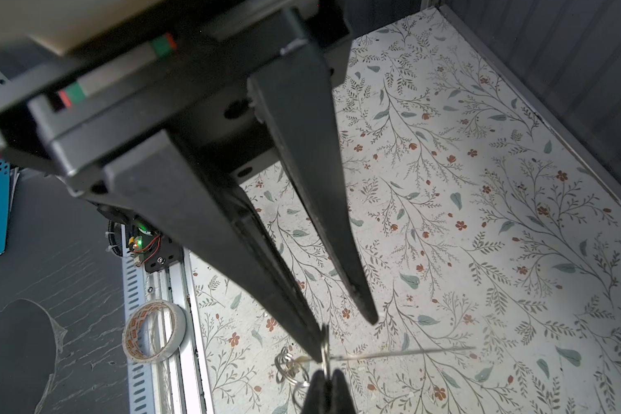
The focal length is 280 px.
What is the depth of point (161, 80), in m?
0.07
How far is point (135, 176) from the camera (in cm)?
6.7
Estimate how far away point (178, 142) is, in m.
0.07
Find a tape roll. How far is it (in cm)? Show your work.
Location: (156, 305)
Opposite edges: (126, 322), (181, 342)
Apparent size = √((181 − 126)² + (342 − 322)²) = 59 px
Physical size ≈ 9.9 cm
Distance = focal length × physical size / apparent size = 280 × 9.9 / 59 = 47.0 cm
